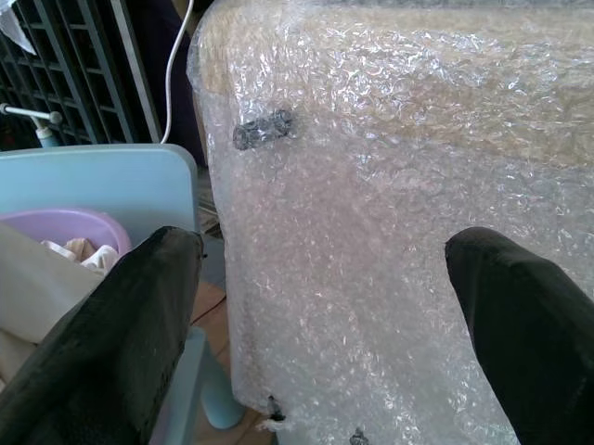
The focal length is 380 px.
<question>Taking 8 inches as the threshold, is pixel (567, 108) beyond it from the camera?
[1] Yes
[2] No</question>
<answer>2</answer>
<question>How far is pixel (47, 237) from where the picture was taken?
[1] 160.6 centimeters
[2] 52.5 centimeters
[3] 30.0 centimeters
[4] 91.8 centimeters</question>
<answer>2</answer>
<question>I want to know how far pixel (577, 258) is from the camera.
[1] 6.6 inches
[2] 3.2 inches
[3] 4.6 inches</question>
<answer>1</answer>
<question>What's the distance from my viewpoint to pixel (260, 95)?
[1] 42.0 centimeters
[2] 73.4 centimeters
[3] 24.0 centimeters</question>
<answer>3</answer>
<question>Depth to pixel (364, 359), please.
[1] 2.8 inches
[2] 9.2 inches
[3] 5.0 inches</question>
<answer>2</answer>
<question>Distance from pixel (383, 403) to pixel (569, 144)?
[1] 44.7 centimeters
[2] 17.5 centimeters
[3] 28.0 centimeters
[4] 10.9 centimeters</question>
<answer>2</answer>
